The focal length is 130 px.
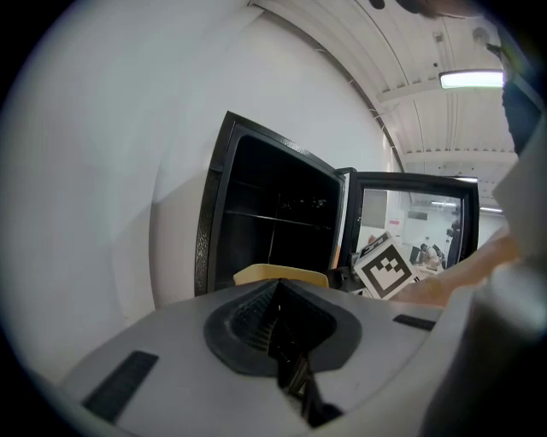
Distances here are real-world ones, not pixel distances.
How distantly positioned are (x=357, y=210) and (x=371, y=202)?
0.05 meters

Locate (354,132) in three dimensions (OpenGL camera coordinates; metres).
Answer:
(0.814, 0.880, -1.072)

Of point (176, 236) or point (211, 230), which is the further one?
point (176, 236)

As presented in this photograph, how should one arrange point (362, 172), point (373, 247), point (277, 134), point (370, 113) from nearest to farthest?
point (373, 247)
point (277, 134)
point (362, 172)
point (370, 113)

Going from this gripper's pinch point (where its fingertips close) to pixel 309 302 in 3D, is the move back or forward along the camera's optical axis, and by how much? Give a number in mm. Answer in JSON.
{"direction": "back", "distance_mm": 44}

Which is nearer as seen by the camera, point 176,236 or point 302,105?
point 176,236

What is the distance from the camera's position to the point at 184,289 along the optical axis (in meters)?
0.46

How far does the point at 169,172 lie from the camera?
1.323ft

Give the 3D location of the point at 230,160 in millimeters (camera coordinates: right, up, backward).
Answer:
(-74, 93, -195)

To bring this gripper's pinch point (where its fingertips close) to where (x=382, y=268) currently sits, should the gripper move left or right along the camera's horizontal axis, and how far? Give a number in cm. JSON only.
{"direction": "right", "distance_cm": 12.6}

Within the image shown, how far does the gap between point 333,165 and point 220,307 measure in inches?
41.84

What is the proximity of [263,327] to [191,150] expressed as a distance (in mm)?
601

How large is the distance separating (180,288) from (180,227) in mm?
272

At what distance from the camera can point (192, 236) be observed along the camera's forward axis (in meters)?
0.47

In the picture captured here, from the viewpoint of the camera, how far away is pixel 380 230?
301mm

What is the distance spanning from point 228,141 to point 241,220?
1.232 ft

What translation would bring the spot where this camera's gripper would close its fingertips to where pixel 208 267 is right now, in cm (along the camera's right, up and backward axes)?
(-11.6, -2.7, -7.5)

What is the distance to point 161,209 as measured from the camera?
1.319ft

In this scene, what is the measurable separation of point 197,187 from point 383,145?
269.2 cm

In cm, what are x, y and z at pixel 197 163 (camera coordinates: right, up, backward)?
(-31.8, 22.0, -45.4)

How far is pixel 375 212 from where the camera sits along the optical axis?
0.31 metres

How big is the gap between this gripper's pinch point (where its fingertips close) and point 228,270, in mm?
496

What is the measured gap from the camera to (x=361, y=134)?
1174 millimetres

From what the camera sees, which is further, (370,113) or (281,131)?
(370,113)

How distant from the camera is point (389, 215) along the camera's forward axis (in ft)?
0.95

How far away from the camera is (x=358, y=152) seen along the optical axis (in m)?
1.12

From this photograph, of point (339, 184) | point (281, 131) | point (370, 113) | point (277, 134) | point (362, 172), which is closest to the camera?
point (277, 134)
